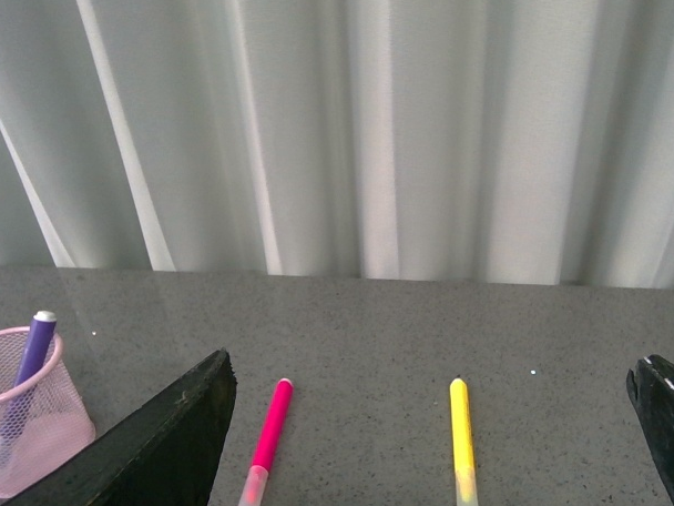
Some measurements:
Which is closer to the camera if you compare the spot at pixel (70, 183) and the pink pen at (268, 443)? the pink pen at (268, 443)
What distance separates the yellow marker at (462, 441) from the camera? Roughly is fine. 32 centimeters
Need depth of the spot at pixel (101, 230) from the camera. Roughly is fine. 65 centimeters
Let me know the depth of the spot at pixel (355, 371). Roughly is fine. 42 centimeters
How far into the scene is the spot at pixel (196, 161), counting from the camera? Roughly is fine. 57 centimeters
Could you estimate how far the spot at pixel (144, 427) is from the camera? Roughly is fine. 7 centimeters
